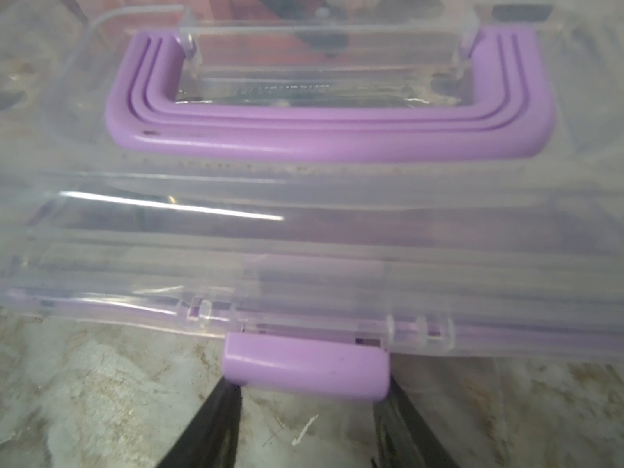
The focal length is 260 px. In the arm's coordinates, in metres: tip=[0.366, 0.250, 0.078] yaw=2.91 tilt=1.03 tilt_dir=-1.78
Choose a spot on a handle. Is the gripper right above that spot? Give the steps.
Handle: at (327, 133)
Where the gripper would land: (313, 392)
Gap right in the image ~ 0.006 m
Gap up in the image ~ 0.052 m
Image right, in the arm's axes = (cos(yaw), sin(yaw)) = (cos(2.91), sin(2.91)) = (-0.973, 0.230)
Image up, in the arm's axes = (-sin(yaw), cos(yaw)) = (-0.230, -0.973)
Move = gap right * image right + gap up * image up = 0.006 * (-0.973, 0.230) + 0.052 * (-0.230, -0.973) = (-0.018, -0.049) m
New position = tip + move = (0.366, 0.250) + (-0.018, -0.049) = (0.348, 0.201) m
Distance to move = sqrt((-0.018)**2 + (-0.049)**2) = 0.052 m
Lined up (within 0.02 m)? 0.052 >= 0.02, so no
